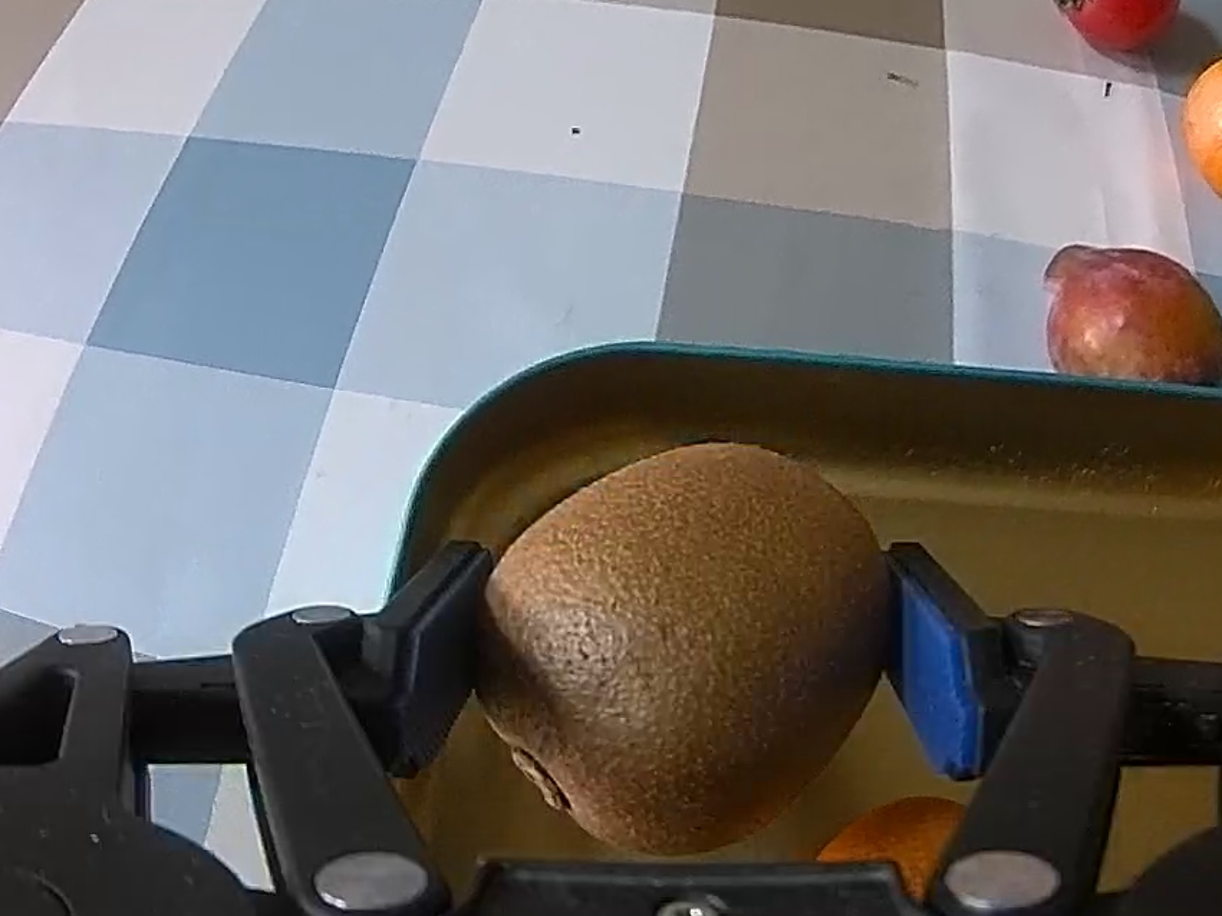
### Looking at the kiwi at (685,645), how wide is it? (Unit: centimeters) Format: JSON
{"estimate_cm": 5.5}

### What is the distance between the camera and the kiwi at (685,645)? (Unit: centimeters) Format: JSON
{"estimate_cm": 11.9}

